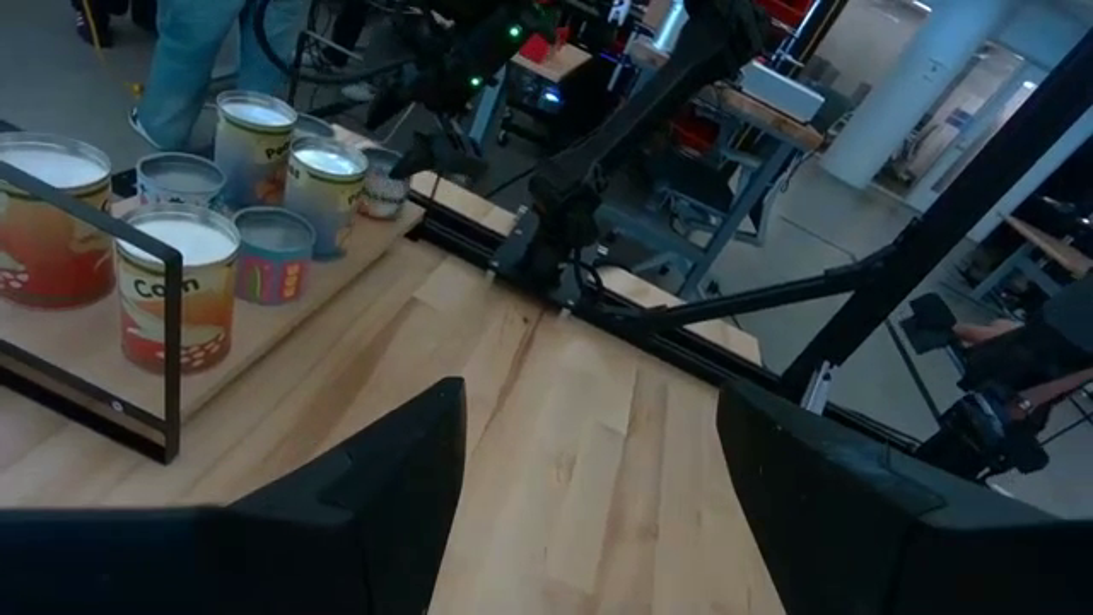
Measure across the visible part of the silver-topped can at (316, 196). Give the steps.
True size: about 6.2 cm
Edges: (286, 189), (356, 207)
Apparent size = sqrt((356 - 286)^2 + (207 - 189)^2) = 72 px
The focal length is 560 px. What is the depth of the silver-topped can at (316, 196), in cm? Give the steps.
Distance = focal length * true size / apparent size = 560 * 6.2 / 72 = 48.2 cm
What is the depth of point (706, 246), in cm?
261.0
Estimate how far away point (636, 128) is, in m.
0.64
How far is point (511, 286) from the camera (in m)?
0.73
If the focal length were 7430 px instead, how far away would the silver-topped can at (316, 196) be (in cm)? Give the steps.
Distance = focal length * true size / apparent size = 7430 * 6.2 / 72 = 639.8 cm
